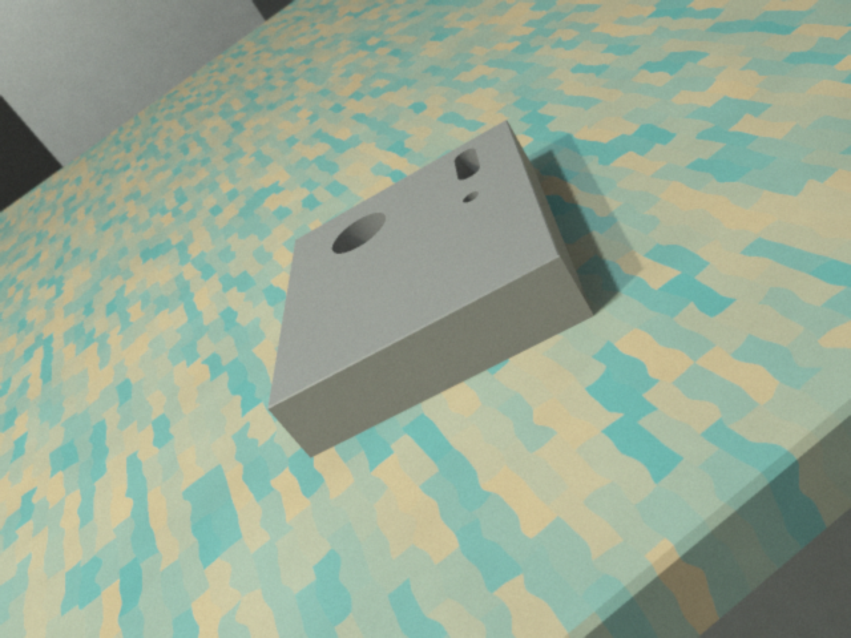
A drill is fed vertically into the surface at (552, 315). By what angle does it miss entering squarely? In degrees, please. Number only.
90

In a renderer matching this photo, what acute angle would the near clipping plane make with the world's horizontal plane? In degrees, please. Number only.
62

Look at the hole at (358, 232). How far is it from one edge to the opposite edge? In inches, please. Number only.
1.1

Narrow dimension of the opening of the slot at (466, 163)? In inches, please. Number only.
0.4

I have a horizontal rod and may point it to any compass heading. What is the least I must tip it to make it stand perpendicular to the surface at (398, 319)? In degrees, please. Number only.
90

